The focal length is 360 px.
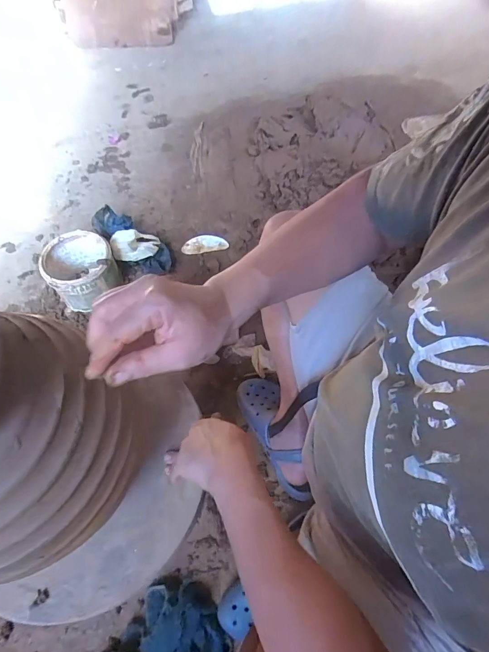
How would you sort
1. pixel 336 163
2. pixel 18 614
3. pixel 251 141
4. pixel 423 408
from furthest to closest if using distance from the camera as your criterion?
1. pixel 251 141
2. pixel 336 163
3. pixel 18 614
4. pixel 423 408

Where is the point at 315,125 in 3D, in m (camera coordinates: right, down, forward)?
(0.208, -0.592, 1.142)

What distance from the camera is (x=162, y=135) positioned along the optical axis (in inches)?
53.39

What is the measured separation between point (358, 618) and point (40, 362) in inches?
14.33

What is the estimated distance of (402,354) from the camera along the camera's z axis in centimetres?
28.6

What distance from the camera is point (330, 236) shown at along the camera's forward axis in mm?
422

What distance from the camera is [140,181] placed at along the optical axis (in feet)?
4.184

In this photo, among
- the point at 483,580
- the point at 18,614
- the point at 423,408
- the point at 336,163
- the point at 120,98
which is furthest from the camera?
the point at 120,98

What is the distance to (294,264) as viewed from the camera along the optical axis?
1.350 ft

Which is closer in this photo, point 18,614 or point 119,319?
point 119,319

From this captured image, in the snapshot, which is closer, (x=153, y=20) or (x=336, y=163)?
(x=336, y=163)

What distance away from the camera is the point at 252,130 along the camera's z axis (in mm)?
1230

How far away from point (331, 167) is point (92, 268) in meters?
0.739

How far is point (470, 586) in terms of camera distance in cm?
17.7

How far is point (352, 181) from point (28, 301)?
3.150 feet

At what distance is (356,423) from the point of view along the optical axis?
327 millimetres

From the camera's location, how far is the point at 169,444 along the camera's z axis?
54.0 centimetres

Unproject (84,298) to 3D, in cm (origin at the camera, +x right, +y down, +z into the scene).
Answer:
(-42.4, -6.4, 93.9)

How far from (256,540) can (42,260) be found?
863 millimetres

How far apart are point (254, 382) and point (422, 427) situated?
603 mm

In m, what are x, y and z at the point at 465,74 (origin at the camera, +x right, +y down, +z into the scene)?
(0.816, -0.920, 1.448)

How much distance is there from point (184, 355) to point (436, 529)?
0.712 ft

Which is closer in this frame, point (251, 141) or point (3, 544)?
point (3, 544)
